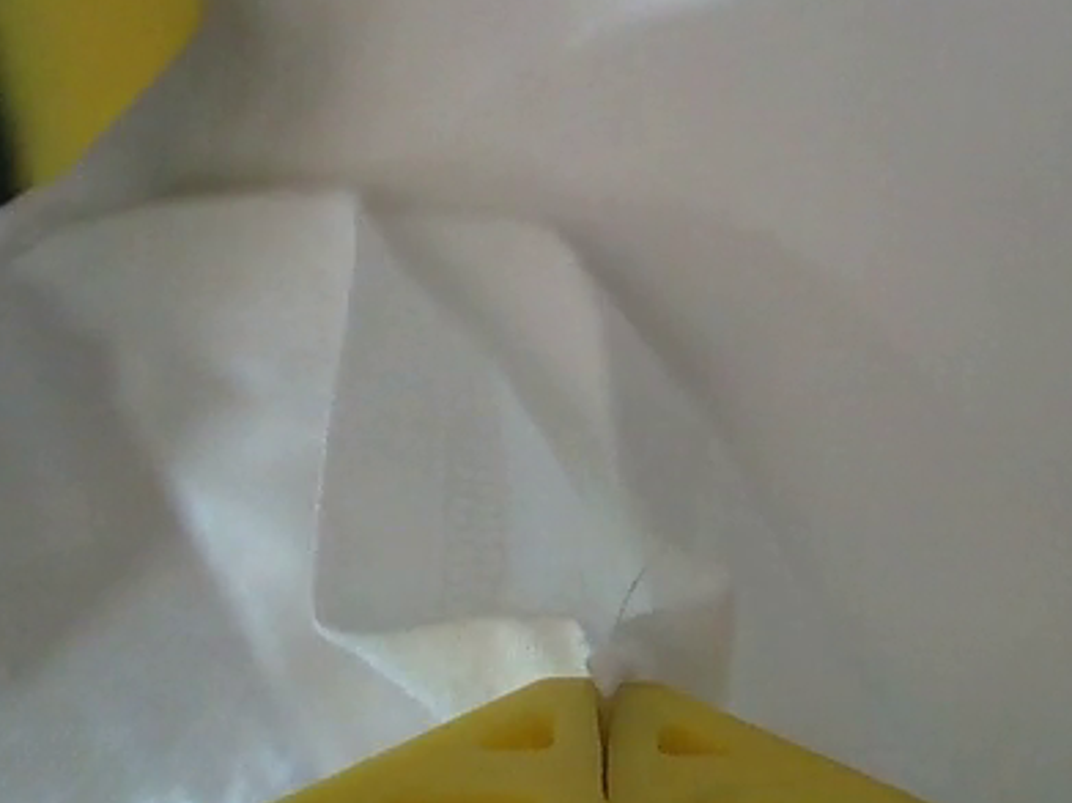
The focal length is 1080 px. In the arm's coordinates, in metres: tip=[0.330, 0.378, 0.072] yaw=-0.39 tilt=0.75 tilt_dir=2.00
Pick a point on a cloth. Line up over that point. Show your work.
Cloth: at (453, 486)
Spot straight below the gripper: (844, 623)
Error right in the image ≈ -0.063 m
Error up in the image ≈ 0.014 m
Image right, in the arm's axes = (cos(yaw), sin(yaw)) = (cos(-0.39), sin(-0.39)) = (0.925, -0.380)
Image up, in the arm's axes = (-sin(yaw), cos(yaw)) = (0.380, 0.925)
Move = error right * image right + error up * image up = -0.063 * (0.925, -0.380) + 0.014 * (0.380, 0.925) = (-0.053, 0.037) m
New position = tip + move = (0.330, 0.378) + (-0.053, 0.037) = (0.277, 0.415) m
Length of the move = sqrt((-0.053)^2 + 0.037^2) = 0.065 m
Lined up before the move (within 0.02 m)? 0.065 >= 0.02, so no
